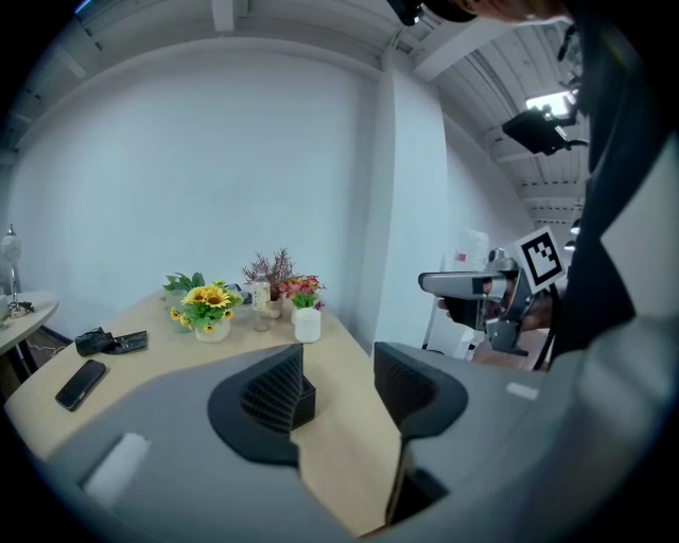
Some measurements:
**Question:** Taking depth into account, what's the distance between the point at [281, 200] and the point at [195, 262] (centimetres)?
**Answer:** Estimated: 64.4cm.

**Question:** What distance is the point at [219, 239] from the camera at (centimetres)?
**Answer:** The depth is 80.5cm.

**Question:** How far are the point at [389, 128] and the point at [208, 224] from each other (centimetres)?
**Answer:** Just about 132.7cm.

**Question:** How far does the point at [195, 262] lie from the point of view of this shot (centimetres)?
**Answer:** About 77.3cm.

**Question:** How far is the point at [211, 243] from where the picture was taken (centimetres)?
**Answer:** Approximately 79.3cm.

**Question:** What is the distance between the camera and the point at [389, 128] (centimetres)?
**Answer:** Roughly 87.0cm from the viewpoint.

